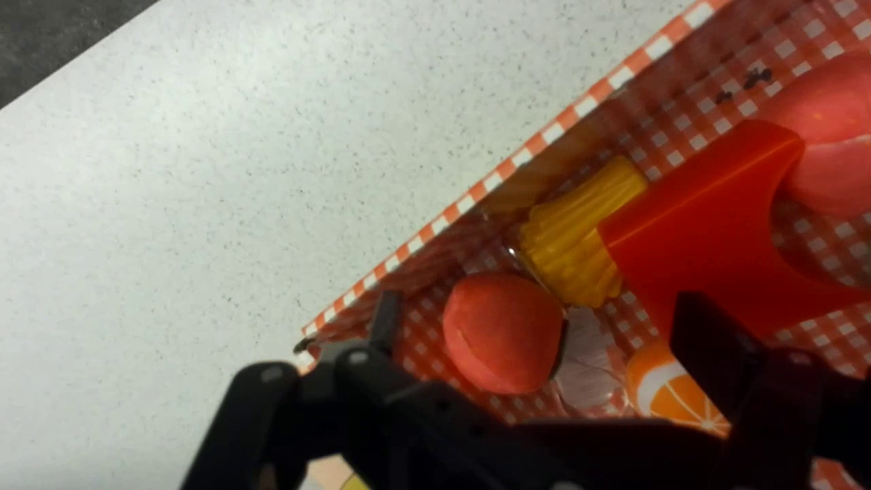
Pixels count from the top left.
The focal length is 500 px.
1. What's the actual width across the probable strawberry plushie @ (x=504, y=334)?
That'd be about 4.8 cm.
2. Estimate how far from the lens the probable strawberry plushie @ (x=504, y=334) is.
About 19.1 cm from the camera.
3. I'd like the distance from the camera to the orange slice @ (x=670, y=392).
Looks like 20.3 cm.
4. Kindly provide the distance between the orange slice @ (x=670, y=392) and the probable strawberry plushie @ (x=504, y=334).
My estimate is 7.5 cm.
